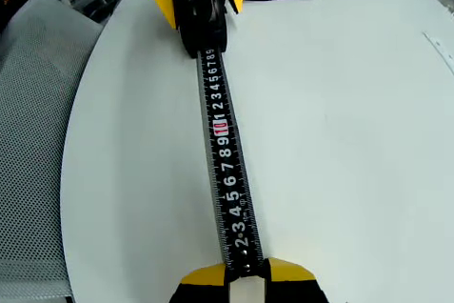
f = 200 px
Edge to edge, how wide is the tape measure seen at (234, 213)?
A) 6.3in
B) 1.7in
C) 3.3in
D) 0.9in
D)
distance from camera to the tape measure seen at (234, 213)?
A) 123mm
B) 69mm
A)
